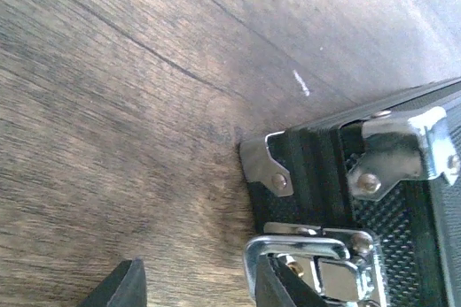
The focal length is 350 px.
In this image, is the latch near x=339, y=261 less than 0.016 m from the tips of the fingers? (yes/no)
no

